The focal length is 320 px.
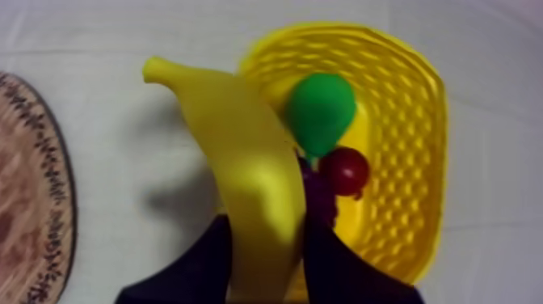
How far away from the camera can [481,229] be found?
0.360 meters

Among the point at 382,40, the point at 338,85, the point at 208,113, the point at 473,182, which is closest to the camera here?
the point at 208,113

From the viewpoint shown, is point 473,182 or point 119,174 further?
point 473,182

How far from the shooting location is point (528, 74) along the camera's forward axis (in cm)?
40.5

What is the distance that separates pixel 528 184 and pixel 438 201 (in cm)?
31.1

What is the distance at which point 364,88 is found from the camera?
0.307 m

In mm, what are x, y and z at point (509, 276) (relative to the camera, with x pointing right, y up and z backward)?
(363, -195, -373)

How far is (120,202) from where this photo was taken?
274 mm

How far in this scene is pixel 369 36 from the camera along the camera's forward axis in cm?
23.0

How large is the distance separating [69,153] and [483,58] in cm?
54.4

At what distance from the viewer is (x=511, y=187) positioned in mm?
378

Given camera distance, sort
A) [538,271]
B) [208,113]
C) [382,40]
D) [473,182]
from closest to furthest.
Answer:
[208,113] < [382,40] < [473,182] < [538,271]

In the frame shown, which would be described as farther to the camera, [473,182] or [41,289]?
[473,182]

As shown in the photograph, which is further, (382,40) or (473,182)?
(473,182)

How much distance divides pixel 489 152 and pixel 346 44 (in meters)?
0.282

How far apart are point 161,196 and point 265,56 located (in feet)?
0.534

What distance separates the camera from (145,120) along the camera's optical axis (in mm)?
283

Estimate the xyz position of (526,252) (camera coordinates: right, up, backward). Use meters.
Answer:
(0.408, -0.165, -0.384)

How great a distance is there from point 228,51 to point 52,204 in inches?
9.39

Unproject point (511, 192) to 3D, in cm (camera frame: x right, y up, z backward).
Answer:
(34.9, -6.0, -37.8)

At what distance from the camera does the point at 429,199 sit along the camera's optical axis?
0.810 ft

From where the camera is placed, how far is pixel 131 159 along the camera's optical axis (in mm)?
279

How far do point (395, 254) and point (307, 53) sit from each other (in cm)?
19.5
